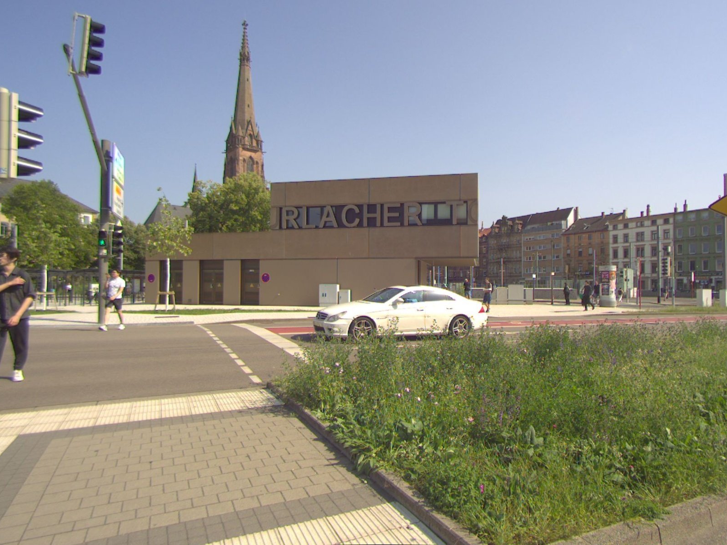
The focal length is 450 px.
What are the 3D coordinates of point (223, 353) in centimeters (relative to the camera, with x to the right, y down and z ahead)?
(-271, 151, 885)

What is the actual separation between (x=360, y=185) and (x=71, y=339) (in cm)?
1921

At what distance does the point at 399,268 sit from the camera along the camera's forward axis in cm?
2643

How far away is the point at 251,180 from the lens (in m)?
76.3

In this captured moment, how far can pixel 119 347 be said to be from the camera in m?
9.29

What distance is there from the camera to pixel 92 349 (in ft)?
29.7

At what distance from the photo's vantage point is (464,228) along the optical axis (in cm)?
2548

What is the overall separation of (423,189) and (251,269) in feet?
38.8

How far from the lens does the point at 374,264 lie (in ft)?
88.0

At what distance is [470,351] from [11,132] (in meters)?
5.59

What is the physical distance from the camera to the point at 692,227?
5.78 metres

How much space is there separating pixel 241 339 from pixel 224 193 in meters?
68.5

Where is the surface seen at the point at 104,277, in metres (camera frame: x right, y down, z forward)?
(-7.51, 0.15, 13.37)

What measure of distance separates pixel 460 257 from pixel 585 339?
20606mm

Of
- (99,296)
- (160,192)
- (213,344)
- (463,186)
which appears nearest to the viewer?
(213,344)

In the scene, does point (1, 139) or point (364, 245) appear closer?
point (1, 139)

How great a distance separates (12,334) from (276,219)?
22.3 m

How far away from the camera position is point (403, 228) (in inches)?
1042

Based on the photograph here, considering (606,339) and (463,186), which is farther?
(463,186)

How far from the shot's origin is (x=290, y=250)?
28172 millimetres

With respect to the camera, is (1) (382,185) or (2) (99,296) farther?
(1) (382,185)

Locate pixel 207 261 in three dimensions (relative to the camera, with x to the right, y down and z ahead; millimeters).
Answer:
(-10232, -706, 30043)

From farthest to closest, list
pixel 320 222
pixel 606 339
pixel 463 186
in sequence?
1. pixel 320 222
2. pixel 463 186
3. pixel 606 339
